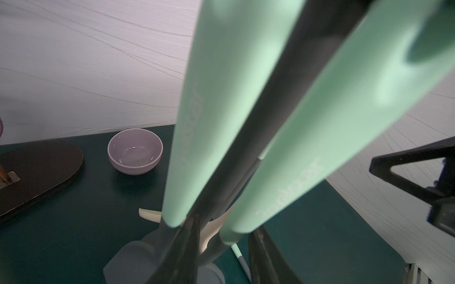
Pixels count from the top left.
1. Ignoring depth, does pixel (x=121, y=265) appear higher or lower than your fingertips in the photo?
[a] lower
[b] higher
[a] lower
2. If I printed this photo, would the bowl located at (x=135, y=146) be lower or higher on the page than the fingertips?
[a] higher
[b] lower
[a] higher
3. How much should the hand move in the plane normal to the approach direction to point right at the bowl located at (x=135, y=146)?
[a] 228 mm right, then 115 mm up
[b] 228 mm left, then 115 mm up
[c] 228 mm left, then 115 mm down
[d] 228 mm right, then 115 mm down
[c] 228 mm left, then 115 mm down
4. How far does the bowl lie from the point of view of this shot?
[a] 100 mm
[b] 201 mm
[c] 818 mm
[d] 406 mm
[d] 406 mm
